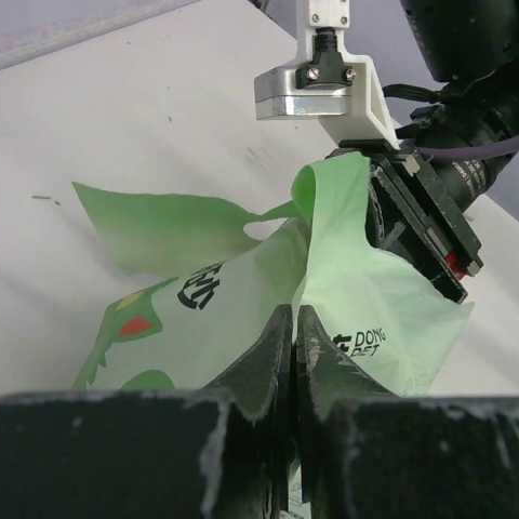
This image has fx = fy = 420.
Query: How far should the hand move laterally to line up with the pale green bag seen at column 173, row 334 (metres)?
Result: Just about 0.055 m left.
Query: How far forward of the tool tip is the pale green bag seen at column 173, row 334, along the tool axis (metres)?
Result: Roughly 0.014 m ahead of the tips.
